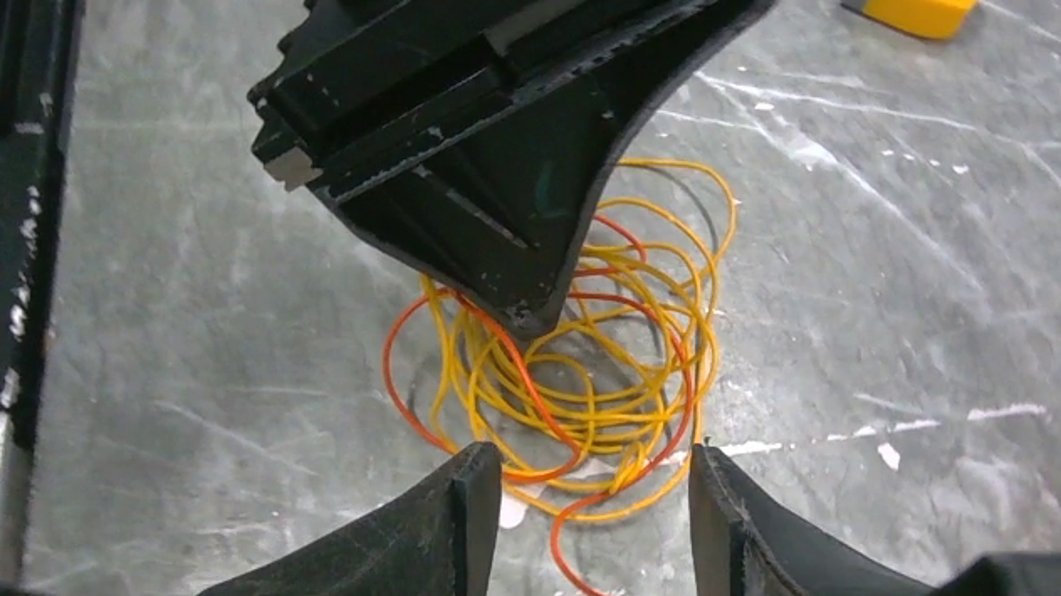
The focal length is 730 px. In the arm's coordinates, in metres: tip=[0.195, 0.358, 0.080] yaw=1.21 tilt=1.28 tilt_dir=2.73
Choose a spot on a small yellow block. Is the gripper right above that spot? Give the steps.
Small yellow block: pixel (920, 7)
Where the gripper would land: (565, 533)
Gap right in the picture ≈ 0.140 m
Gap up in the picture ≈ 0.218 m
Picture right, in the arm's axes = (cos(yaw), sin(yaw)) = (cos(1.21), sin(1.21)) = (0.353, 0.936)
Picture up, in the arm's axes = (-sin(yaw), cos(yaw)) = (-0.936, 0.353)
Move = gap right × picture right + gap up × picture up = 0.140 × (0.353, 0.936) + 0.218 × (-0.936, 0.353) = (-0.155, 0.208) m
New position = tip + move = (0.195, 0.358) + (-0.155, 0.208) = (0.040, 0.566) m
Length of the move = √((-0.155)² + 0.208²) = 0.259 m
Lined up (within 0.02 m)? 0.259 ≥ 0.02, so no
